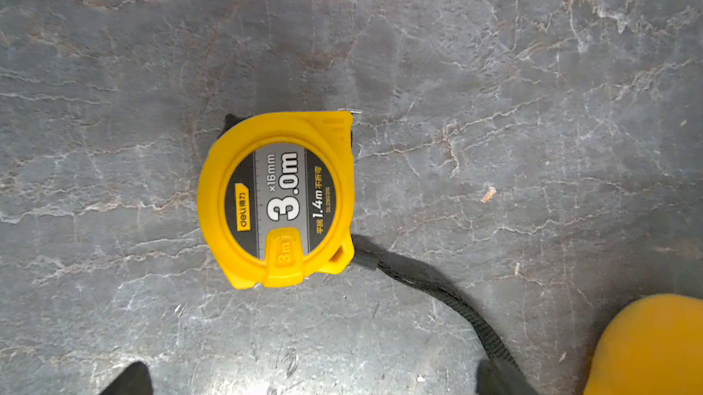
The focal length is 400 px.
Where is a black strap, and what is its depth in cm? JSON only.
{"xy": [414, 273], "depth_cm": 18.7}
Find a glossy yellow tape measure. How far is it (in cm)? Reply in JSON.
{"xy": [275, 183], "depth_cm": 14.0}
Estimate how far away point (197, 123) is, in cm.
16.5
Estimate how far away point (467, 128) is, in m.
0.19
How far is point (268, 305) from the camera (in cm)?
17.5
